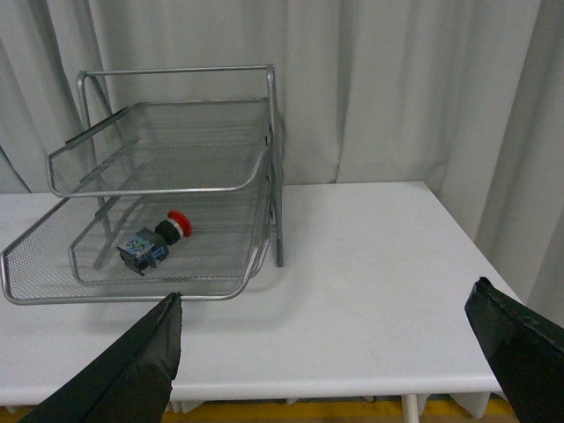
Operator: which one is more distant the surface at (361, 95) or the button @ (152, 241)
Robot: surface at (361, 95)
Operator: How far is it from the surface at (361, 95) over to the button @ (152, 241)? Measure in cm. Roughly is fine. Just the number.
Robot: 47
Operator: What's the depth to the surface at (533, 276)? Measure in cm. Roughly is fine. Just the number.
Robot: 77
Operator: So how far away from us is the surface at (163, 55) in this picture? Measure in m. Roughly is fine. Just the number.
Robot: 0.61
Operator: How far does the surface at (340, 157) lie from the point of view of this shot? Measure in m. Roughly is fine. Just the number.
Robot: 0.74
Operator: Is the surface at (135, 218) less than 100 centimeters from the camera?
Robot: Yes
